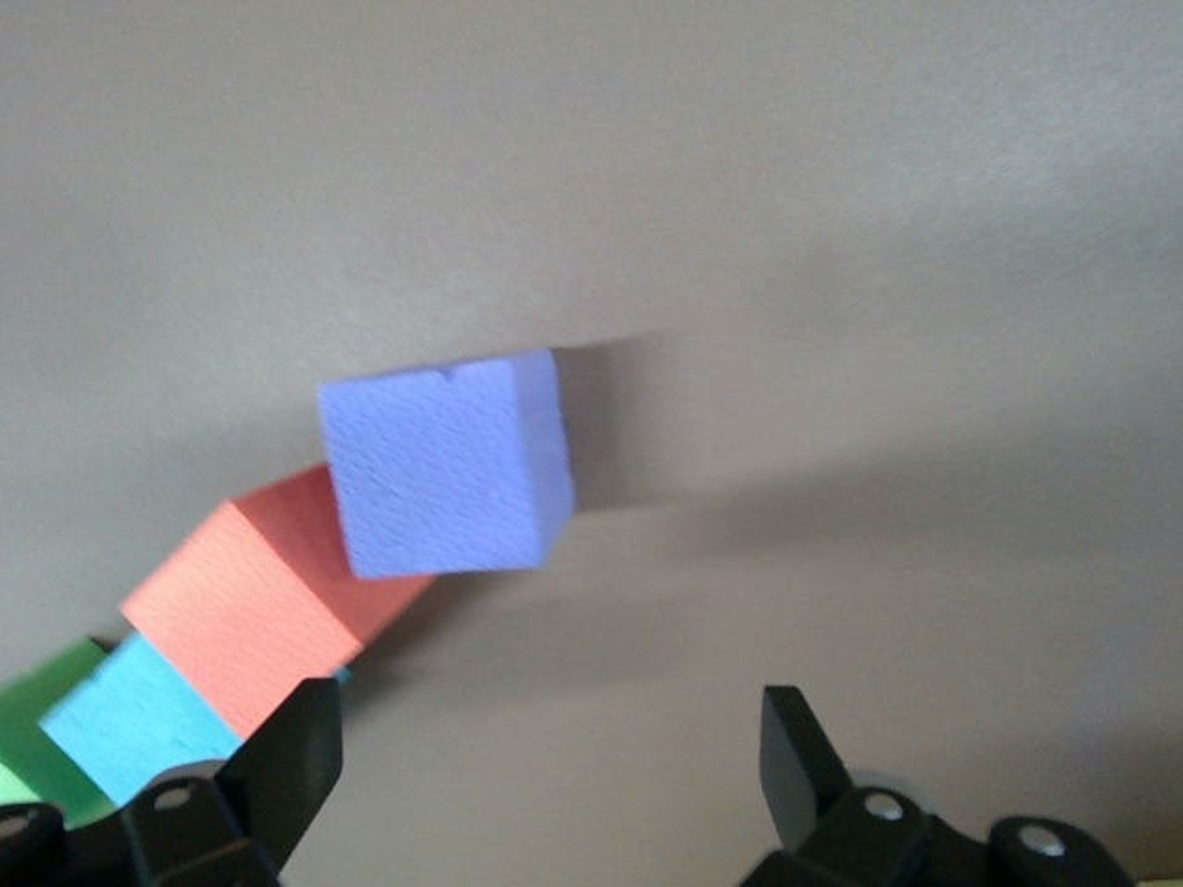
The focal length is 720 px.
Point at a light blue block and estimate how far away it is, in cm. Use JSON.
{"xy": [450, 466], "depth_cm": 20.2}
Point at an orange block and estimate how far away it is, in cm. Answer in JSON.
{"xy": [256, 608], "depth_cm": 21.9}
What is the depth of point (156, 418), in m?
0.280
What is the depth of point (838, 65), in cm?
22.0
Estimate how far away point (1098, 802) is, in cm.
25.5
